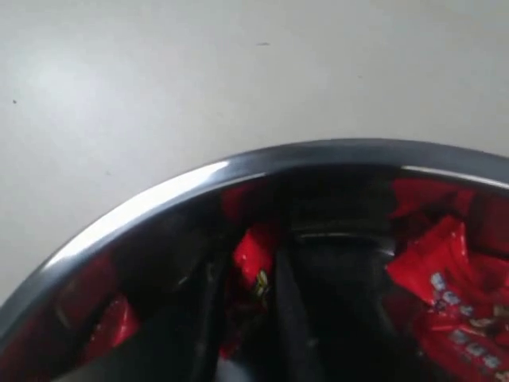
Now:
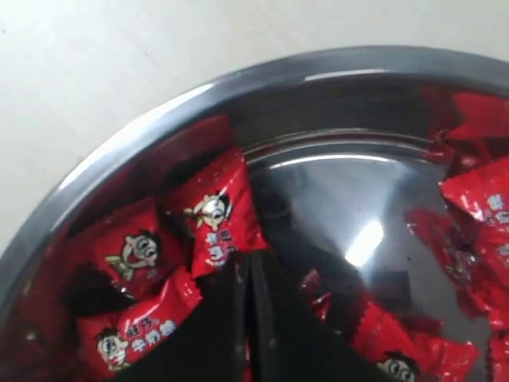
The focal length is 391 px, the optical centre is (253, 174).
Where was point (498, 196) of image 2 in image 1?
[438, 274]
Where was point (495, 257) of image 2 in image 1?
[445, 348]
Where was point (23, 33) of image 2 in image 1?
out of view
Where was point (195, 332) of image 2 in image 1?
on the gripper
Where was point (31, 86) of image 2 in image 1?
out of view
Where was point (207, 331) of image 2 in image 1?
on the gripper
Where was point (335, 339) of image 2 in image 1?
on the gripper
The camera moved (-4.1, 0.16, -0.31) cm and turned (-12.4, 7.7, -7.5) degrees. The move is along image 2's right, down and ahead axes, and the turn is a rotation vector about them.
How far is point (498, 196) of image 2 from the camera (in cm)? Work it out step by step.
In image 1: (438, 274)
Lens distortion: small
Corrected for the turn = (438, 274) rotated by (12.4, -7.7, 7.5) degrees = (364, 203)
Disparity in x = 364 − 498 = -134 px
Pixels from centre = 364 − 253 = 111 px
Depth = (focal length × move right − pixels from centre × move ahead) ÷ disparity = (391 × (-4.1) − 111 × (-0.31)) ÷ (-134) = (-1603.1 − (-34.41)) ÷ (-134) = -1568.69 ÷ (-134) = 11.7 cm
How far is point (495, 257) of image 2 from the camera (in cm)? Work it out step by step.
In image 1: (445, 348)
Lens distortion: small
Corrected for the turn = (445, 348) rotated by (12.4, -7.7, 7.5) degrees = (357, 266)
Disparity in x = 357 − 495 = -138 px
Pixels from centre = 357 − 253 = 104 px
Depth = (focal length × move right − pixels from centre × move ahead) ÷ disparity = (391 × (-4.1) − 104 × (-0.31)) ÷ (-138) = (-1603.1 − (-32.24)) ÷ (-138) = -1570.86 ÷ (-138) = 11.4 cm
